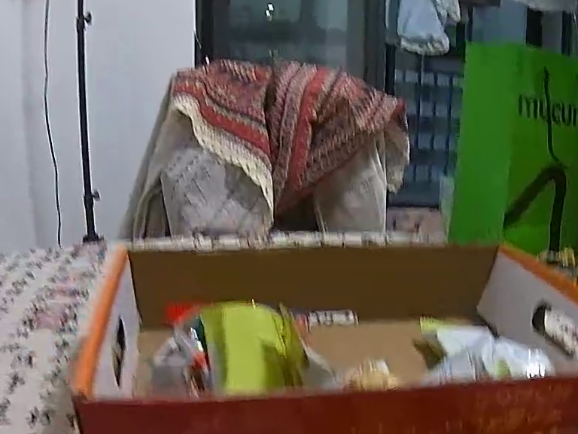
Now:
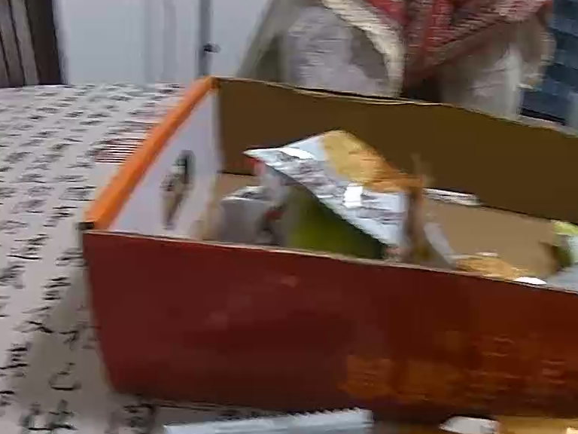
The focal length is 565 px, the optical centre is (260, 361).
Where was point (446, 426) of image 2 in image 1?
out of view
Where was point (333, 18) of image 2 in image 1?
[208, 157]
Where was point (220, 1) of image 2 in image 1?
[99, 147]
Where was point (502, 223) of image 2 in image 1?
[382, 332]
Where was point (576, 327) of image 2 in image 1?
[440, 407]
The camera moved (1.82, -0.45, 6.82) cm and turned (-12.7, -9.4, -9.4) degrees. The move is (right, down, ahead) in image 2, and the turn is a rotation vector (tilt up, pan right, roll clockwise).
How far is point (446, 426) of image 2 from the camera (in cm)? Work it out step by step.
Same point in image 1: out of view, so can't triangulate
Depth by eye ~ 20.0 cm
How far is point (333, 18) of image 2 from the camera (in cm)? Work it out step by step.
Same point in image 1: (208, 157)
Lens distortion: too large to triangulate
Depth by eye ~ 92.1 cm
